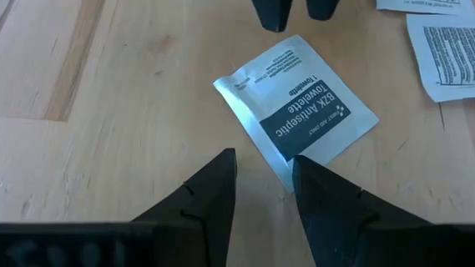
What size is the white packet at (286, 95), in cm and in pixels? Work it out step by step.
Physical size: about 5.6 cm
Edge pixels: (257, 58), (334, 156)
Size in the image = sqrt((334 - 257)^2 + (156 - 58)^2) = 125 px
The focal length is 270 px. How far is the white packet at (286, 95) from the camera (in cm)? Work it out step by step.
Distance = focal length * physical size / size in the image = 270 * 5.6 / 125 = 12.1 cm
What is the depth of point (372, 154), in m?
0.11
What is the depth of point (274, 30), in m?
0.11
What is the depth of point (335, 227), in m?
0.07
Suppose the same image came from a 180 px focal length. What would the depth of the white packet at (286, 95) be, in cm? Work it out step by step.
Distance = focal length * physical size / size in the image = 180 * 5.6 / 125 = 8.1 cm
